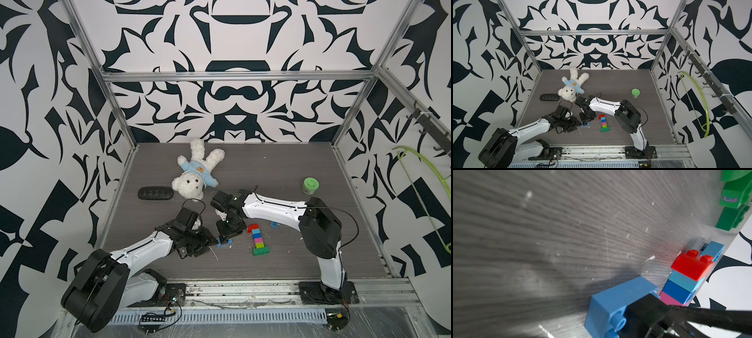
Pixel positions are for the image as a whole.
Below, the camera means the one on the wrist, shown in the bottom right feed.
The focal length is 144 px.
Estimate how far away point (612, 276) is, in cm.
10.5
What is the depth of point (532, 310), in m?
0.07
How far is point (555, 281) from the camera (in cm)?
7.3
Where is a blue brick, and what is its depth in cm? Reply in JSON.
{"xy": [614, 308], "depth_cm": 9.2}
